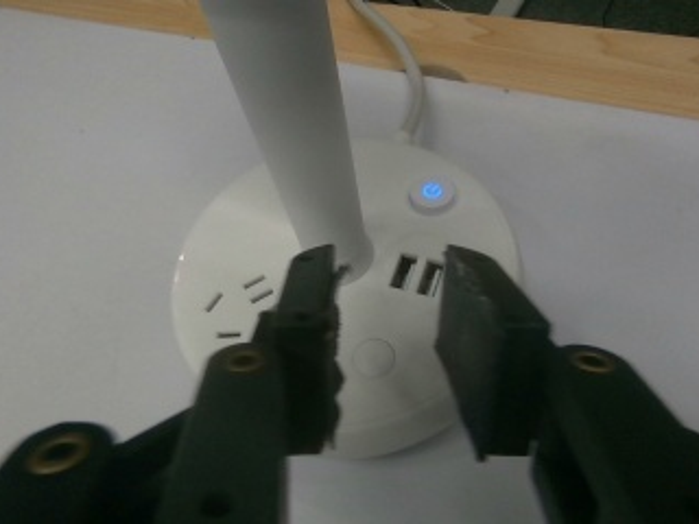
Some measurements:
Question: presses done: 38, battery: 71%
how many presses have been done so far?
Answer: 38 presses have been done so far.

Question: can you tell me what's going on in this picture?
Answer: a dark two-fingered gripper is held open over a round white base with power sockets and a thick post, sitting on a white surface.

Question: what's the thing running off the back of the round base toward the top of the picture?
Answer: a white cord

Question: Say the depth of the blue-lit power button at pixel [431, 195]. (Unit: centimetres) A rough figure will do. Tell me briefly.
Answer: 16 centimetres, roughly.

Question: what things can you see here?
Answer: a round white base with a post, outlets and usb ports, a white cord, a dark gripper, and a white surface with a wooden strip behind it.

